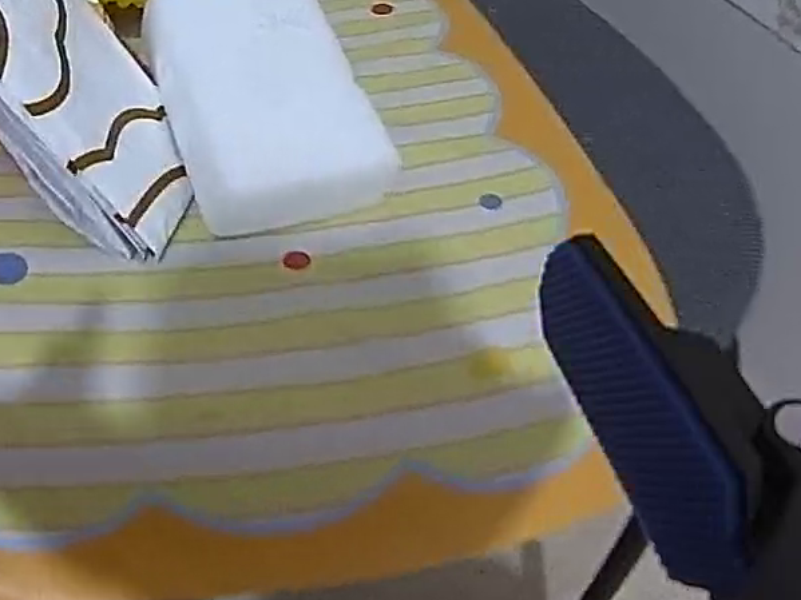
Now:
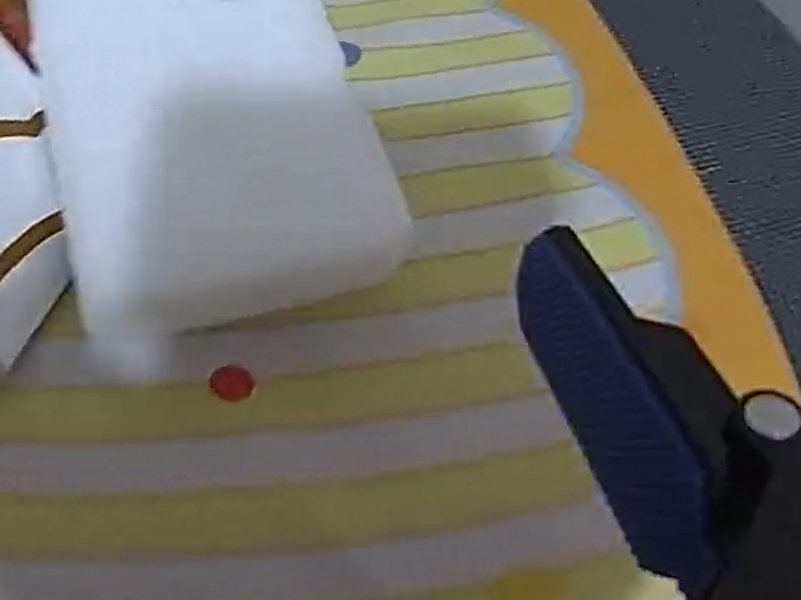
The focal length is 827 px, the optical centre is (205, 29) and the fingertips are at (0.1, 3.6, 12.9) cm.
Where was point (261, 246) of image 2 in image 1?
[313, 172]
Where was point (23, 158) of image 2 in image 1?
[155, 132]
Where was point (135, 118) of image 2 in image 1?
[230, 105]
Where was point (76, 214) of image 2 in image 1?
[196, 163]
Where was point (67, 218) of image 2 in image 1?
[188, 167]
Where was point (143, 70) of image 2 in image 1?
[233, 76]
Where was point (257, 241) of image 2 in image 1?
[310, 169]
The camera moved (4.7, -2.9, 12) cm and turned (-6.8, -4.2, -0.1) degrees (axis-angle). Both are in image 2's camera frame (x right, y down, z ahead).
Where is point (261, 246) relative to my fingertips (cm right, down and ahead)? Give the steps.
Match in image 1: (313, 172)
Lens distortion: small
Corrected for the turn = (313, 172) rotated by (6.8, 4.2, 0.1) degrees = (373, 74)
Parallax in y = 74 - 246 = -172 px
Pixels from centre = 74 - 29 = 45 px
Depth = (focal length * move down - pixels from centre * move ahead) / parallax = (827 * (-2.9) - 45 * 12) / (-172) = (-2398.3 - 540) / (-172) = -2938.3 / (-172) = 17.1 cm
Right of the camera = (x - centre x) * depth / focal length = (261 - 205) * 17.1 / 827 = 1.2 cm
Down from the camera = (y - centre y) * depth / focal length = (246 - 29) * 17.1 / 827 = 4.5 cm
From the fingertips = (right, down, depth) - fingertips = (1.2, 4.5, 17.1) - (0.1, 3.6, 12.9) = (1.1, 0.9, 4.2) cm
Between the fingers? no
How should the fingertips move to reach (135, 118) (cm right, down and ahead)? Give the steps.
Match in image 1: (230, 105)
Lens distortion: small
Corrected for the turn = (230, 105) rotated by (6.8, 4.2, 0.1) degrees = (291, 7)
Parallax in x = 291 - 135 = 156 px
Pixels from centre = 291 - 205 = 86 px
Depth = (focal length * move right - pixels from centre * move ahead) / parallax = (827 * 4.7 - 86 * 12) / 156 = (3886.9 - 1032) / 156 = 2854.9 / 156 = 18.3 cm
Right of the camera = (x - centre x) * depth / focal length = (135 - 205) * 18.3 / 827 = -1.5 cm
Down from the camera = (y - centre y) * depth / focal length = (118 - 29) * 18.3 / 827 = 2.0 cm
From the fingertips = (right, down, depth) - fingertips = (-1.5, 2.0, 18.3) - (0.1, 3.6, 12.9) = (-1.6, -1.6, 5.4) cm
Between the fingers? no
